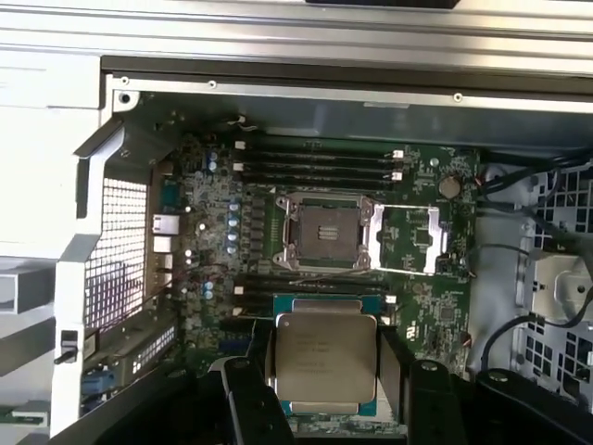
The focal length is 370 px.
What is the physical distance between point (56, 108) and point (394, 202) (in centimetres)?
27.7

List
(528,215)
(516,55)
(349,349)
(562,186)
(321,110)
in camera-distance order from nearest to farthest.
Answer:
(349,349) → (516,55) → (321,110) → (562,186) → (528,215)

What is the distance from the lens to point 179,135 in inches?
13.02

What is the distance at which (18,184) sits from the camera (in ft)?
1.253

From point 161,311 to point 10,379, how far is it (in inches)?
7.76

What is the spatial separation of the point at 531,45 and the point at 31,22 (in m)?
0.279

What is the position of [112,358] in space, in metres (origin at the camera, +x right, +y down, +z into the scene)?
(-0.129, 0.092, 0.254)

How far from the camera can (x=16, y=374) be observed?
382mm

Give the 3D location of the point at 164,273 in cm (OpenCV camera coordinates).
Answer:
(-12.5, 4.3, 34.2)

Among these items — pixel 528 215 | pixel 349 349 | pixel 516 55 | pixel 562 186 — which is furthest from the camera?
pixel 528 215

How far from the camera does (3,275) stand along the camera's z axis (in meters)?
0.343

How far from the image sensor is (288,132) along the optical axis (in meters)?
0.343

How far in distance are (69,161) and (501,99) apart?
25.5cm

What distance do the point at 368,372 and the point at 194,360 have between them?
0.834 feet

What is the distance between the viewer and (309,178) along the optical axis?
352 millimetres

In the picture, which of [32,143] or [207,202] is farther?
[32,143]

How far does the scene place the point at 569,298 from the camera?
27.1 cm

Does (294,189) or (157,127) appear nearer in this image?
(157,127)

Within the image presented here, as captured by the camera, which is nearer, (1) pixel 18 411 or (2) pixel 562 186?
(2) pixel 562 186

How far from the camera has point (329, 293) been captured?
351 millimetres

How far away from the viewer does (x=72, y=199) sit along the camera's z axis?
222mm

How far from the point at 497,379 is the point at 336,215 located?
0.252m

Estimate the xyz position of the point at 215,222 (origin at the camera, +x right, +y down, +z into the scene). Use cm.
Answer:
(-7.9, -0.5, 35.5)
